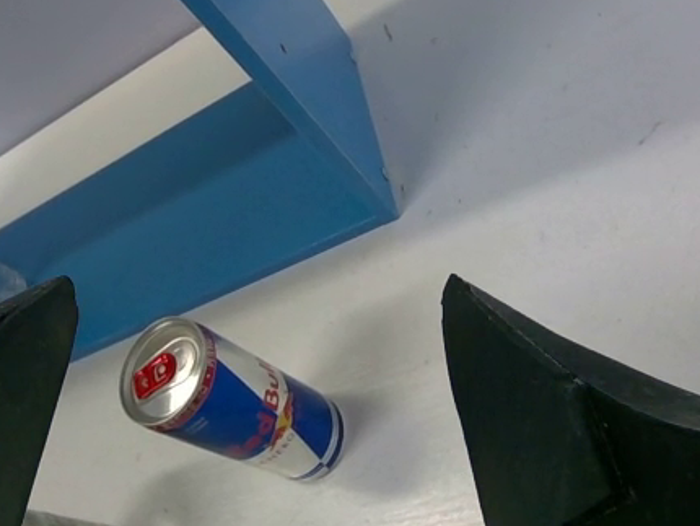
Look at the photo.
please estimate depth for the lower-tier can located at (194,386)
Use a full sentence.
The range from the camera to the lower-tier can located at (194,386) is 27.9 centimetres.
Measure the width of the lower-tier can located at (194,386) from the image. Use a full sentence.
Measured across, the lower-tier can located at (194,386) comes to 4.8 centimetres.
